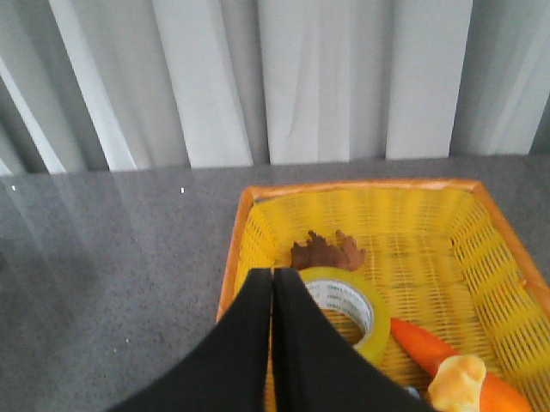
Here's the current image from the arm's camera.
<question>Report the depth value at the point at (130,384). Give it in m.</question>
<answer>Estimated at 0.409 meters.</answer>
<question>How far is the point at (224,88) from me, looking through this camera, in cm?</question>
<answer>Looks like 59.5 centimeters.</answer>
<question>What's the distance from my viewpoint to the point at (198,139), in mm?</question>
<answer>Around 660 millimeters.</answer>
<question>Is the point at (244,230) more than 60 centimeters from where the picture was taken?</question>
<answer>no</answer>
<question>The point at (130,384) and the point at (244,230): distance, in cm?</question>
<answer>They're about 18.7 centimeters apart.</answer>
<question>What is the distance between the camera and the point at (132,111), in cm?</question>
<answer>The depth is 64.7 centimeters.</answer>
